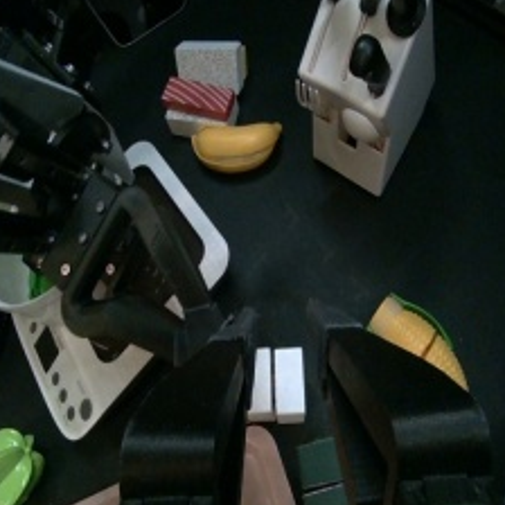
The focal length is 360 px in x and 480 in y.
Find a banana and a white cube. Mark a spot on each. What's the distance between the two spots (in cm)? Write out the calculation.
Banana: at (244, 145), depth ≈ 33.3 cm
White cube: at (289, 386), depth ≈ 24.3 cm
Gap in the image plane ≈ 15.4 cm
Depth gap = 33.3 − 24.3 = 9.0 cm
Straight-line distance = √(gap in the image plane² + depth gap²) = √(15.4² + 9.0²) = 17.8 cm
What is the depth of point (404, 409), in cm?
7.5
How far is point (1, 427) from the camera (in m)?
0.301
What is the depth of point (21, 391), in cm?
31.0
